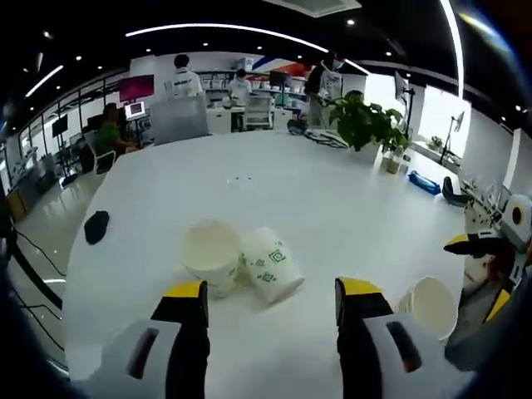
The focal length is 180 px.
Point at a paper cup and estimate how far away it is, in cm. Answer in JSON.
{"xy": [272, 269], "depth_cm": 18.5}
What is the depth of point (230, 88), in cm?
341.2
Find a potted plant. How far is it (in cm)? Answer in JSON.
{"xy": [364, 125], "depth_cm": 59.8}
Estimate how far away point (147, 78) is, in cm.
167.2
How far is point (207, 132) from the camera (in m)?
1.32
